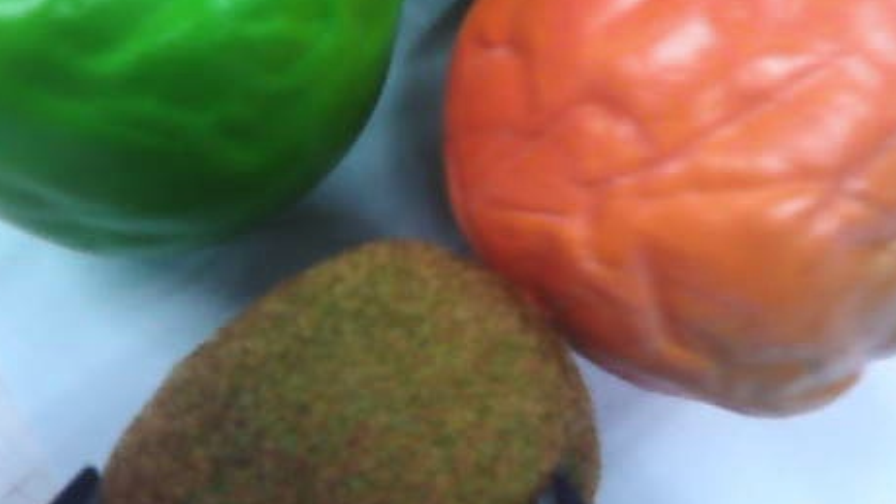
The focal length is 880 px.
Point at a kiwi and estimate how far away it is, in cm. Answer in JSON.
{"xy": [357, 446], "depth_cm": 9.1}
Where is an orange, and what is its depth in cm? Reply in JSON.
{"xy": [728, 94], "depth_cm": 9.3}
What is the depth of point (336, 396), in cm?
9.4
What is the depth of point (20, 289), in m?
0.152
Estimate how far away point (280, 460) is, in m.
0.090
